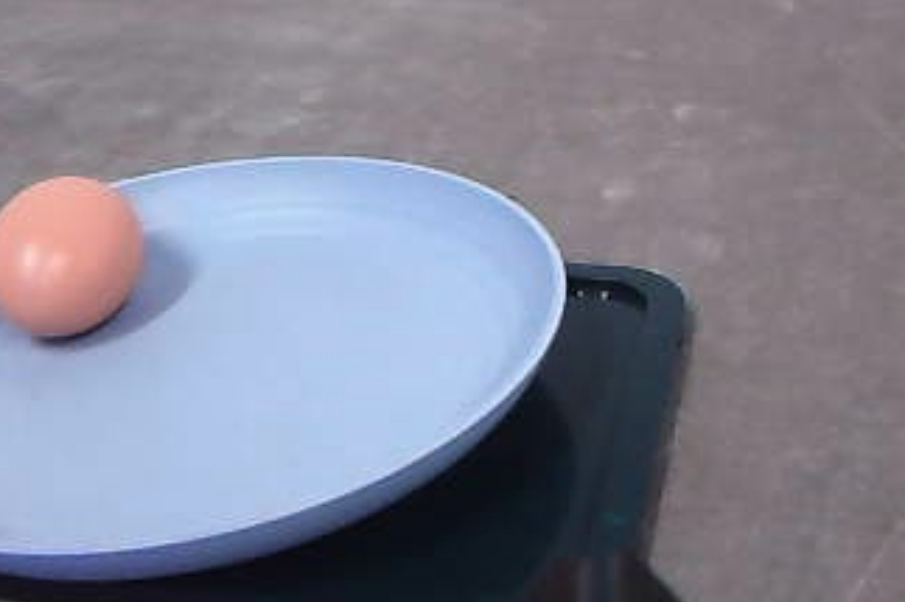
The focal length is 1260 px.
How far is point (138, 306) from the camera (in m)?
0.394
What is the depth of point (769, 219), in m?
0.465
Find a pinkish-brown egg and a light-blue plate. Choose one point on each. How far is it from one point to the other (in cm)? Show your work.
Pinkish-brown egg: at (60, 261), depth ≈ 36.4 cm
Light-blue plate: at (334, 317), depth ≈ 38.9 cm
Gap across the image ≈ 7.5 cm
Depth gap = 38.9 − 36.4 = 2.5 cm
Total distance = √(gap across the image² + depth gap²) = √(7.5² + 2.5²) = 7.9 cm
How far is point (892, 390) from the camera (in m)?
0.370
